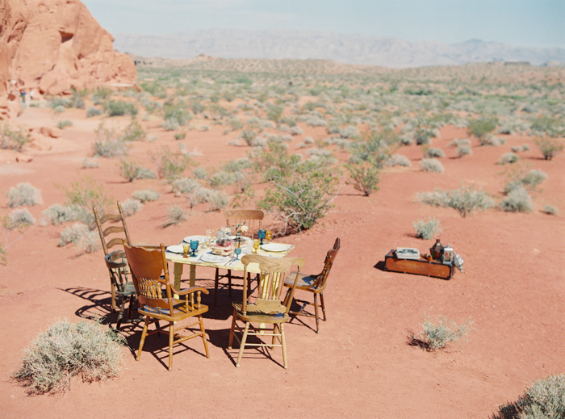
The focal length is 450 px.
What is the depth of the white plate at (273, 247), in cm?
576.2
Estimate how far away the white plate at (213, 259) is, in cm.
531.4
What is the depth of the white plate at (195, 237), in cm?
597.9
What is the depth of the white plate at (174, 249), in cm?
559.4
